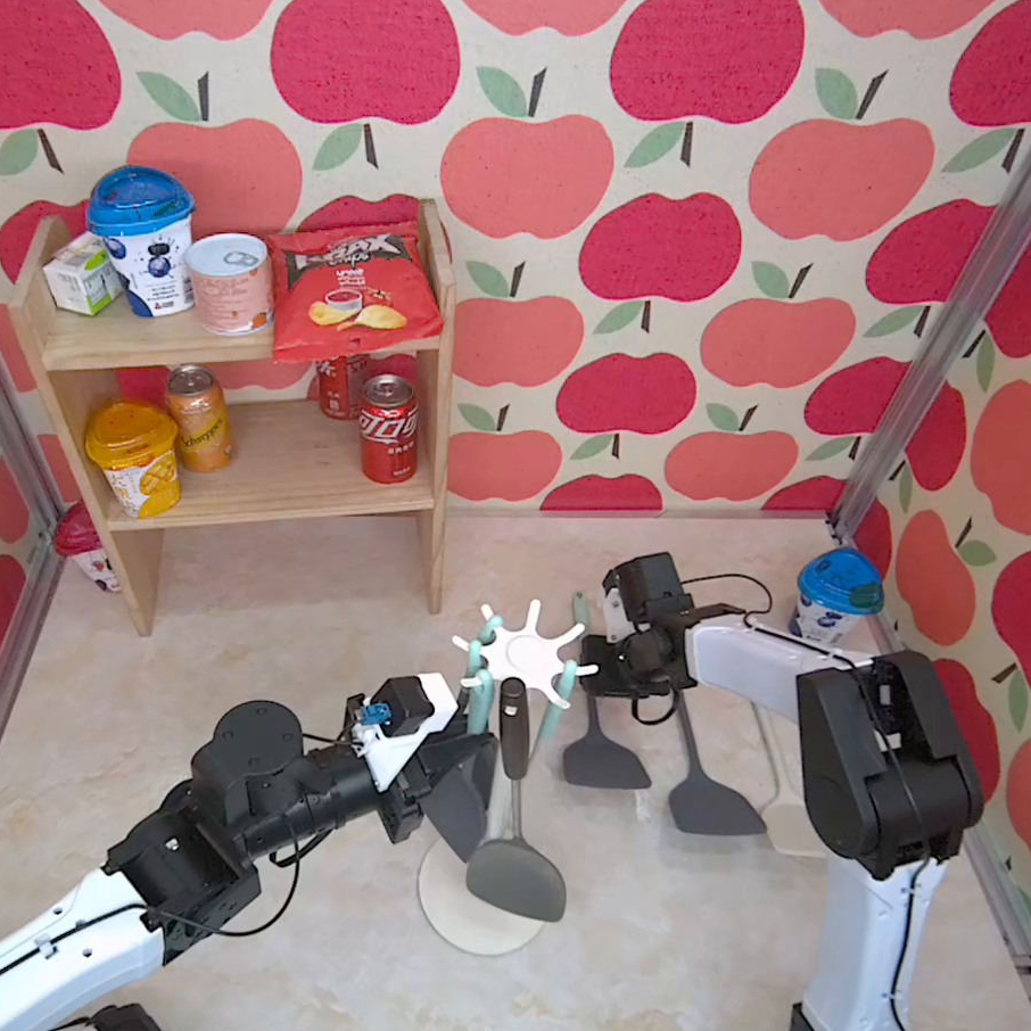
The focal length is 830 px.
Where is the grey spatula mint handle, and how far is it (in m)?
(700, 806), 0.925 m
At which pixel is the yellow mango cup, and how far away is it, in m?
(142, 473), 0.884 m
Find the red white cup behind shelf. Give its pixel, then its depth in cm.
(76, 537), 107.0 cm
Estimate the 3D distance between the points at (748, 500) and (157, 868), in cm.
103.7
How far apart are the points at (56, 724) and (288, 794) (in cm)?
58.3
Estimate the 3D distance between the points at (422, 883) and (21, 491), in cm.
79.8
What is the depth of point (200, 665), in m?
1.08
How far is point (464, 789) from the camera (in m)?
0.76
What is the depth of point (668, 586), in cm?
84.5
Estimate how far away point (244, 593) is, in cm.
115.1
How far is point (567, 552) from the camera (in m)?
1.20
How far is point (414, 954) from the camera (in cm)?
84.8
